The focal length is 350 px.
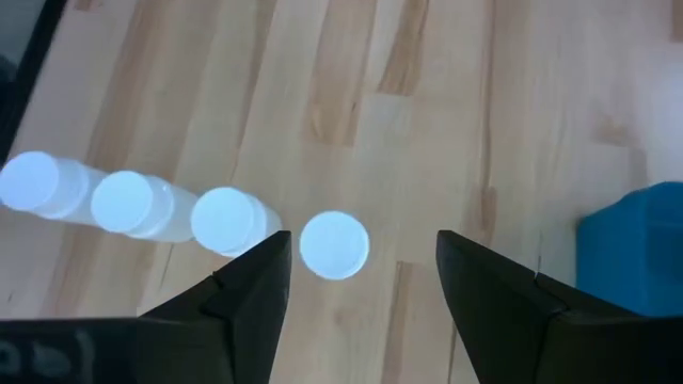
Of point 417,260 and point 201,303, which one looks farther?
point 417,260

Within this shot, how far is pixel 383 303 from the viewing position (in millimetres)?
248

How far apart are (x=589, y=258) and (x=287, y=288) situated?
224mm

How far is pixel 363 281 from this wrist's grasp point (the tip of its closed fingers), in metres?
0.150

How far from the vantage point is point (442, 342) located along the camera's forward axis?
241 mm

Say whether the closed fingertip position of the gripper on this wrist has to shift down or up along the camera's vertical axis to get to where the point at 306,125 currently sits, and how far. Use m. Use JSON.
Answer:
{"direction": "up", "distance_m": 0.069}

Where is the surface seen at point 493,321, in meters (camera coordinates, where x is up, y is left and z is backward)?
(-0.029, -0.033, -0.074)

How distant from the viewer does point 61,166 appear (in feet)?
0.674

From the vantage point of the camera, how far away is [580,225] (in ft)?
0.824

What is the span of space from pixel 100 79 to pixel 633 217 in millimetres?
398

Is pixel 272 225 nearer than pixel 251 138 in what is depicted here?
Yes

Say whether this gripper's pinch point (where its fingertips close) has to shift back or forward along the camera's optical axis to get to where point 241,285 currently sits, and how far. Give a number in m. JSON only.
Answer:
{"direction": "back", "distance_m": 0.038}

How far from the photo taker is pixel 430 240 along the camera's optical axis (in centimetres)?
25.6

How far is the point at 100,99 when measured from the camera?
289 millimetres

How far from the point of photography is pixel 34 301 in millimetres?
255

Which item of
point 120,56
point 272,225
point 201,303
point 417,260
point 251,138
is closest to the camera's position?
point 201,303

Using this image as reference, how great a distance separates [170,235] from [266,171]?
82 millimetres

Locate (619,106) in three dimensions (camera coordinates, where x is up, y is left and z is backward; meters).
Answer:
(0.066, -0.222, -0.273)

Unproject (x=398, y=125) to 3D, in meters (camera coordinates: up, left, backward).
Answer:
(0.051, -0.046, -0.276)

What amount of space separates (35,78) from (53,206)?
0.543ft

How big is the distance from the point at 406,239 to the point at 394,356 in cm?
8.2

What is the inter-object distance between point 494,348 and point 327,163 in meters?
0.208

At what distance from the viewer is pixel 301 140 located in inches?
10.86

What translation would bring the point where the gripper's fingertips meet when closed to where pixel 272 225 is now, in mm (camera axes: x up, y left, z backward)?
(-6, 55, -122)

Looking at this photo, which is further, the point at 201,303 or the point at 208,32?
the point at 208,32

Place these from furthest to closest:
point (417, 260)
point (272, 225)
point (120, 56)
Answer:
point (120, 56) → point (417, 260) → point (272, 225)

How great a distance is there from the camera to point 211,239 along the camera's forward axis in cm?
19.0
